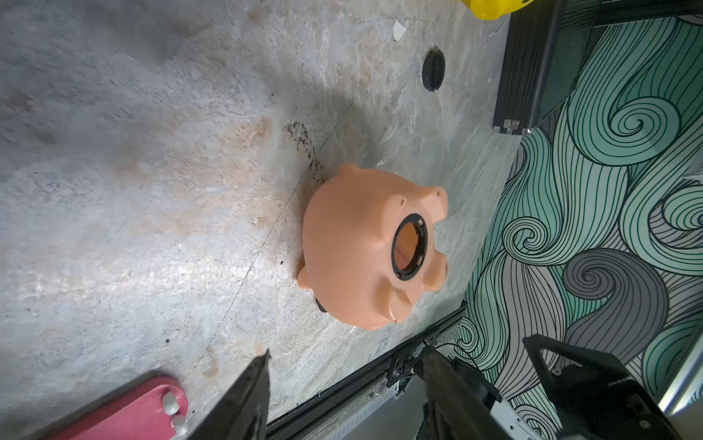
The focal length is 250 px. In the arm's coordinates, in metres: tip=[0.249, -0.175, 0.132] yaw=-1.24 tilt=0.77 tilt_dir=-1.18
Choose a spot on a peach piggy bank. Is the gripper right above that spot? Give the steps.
Peach piggy bank: pixel (374, 261)
Spot straight below the gripper: (227, 245)
Gap right in the picture ≈ 0.058 m
Gap up in the picture ≈ 0.001 m
Picture right, in the arm's axes = (cos(yaw), sin(yaw)) = (cos(-1.24), sin(-1.24)) = (0.325, -0.946)
Picture up, in the arm's axes = (-sin(yaw), cos(yaw)) = (0.946, 0.325)
Move = gap right × picture right + gap up × picture up = 0.058 × (0.325, -0.946) + 0.001 × (0.946, 0.325) = (0.020, -0.055) m
Target = tip + move = (0.249, -0.175) + (0.020, -0.055) = (0.269, -0.230) m
Distance to move = √(0.020² + (-0.055)²) = 0.059 m
Lined up (within 0.02 m)? 0.059 ≥ 0.02, so no
